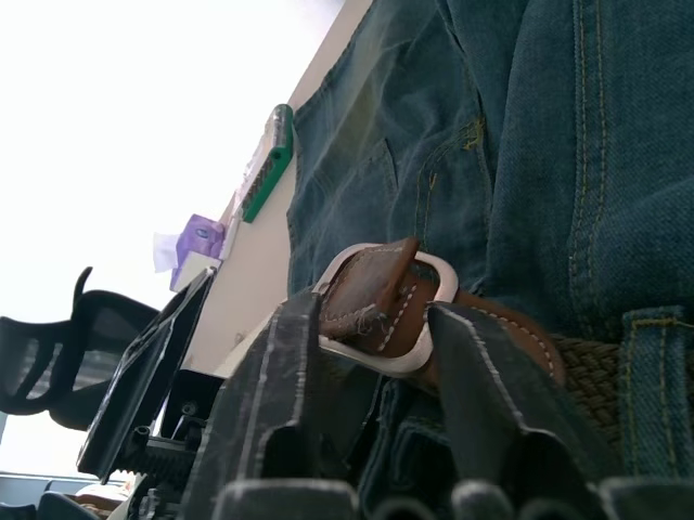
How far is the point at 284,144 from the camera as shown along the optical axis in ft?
1.777

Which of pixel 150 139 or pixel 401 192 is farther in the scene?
pixel 150 139

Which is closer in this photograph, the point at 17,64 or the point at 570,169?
the point at 570,169

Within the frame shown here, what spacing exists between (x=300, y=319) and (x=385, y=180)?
200 mm

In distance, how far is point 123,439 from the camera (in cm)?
14.1

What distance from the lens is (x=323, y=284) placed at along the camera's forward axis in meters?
0.155

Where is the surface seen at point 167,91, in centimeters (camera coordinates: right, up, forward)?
(-36.2, 33.7, 83.5)

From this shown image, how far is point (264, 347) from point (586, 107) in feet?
0.464

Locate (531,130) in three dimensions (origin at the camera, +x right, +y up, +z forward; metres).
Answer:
(0.070, 0.051, 0.164)

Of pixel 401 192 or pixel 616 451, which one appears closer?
pixel 616 451

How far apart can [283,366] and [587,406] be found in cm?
8.2

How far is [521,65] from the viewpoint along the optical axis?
177 millimetres

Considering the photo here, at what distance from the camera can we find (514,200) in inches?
6.38

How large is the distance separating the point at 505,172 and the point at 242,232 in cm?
54.3

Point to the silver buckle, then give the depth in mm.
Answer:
(419, 352), 109 mm

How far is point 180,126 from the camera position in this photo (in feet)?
2.921

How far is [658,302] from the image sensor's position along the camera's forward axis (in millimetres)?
107

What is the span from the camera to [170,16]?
73.4 cm
